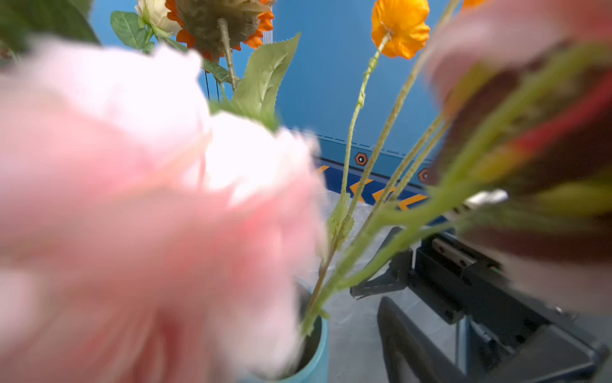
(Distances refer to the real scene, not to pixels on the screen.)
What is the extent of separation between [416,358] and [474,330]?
0.42 meters

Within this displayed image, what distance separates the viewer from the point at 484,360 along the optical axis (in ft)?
1.04

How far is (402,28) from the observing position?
20.6 centimetres

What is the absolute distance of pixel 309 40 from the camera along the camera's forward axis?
688 mm

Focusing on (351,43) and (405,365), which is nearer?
(405,365)

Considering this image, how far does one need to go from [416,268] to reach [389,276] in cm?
3.0

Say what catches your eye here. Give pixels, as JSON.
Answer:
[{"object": "blurred pink bloom", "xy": [148, 215]}]

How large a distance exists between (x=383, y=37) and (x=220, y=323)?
261 millimetres

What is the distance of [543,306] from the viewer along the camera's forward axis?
137mm

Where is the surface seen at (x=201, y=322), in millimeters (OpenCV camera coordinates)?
(-36, 47, 80)

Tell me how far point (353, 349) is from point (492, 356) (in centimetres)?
20.5

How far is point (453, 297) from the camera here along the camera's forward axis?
196 millimetres

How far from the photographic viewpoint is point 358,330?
0.35 metres

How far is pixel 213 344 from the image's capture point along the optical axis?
0.08 m

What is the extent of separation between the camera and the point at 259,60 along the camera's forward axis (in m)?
0.15

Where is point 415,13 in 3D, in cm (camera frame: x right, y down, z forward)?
(10.8, -14.9, 19.7)

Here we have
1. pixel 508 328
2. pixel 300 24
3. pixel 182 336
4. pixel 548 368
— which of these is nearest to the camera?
pixel 182 336

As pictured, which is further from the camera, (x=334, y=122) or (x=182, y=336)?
(x=334, y=122)
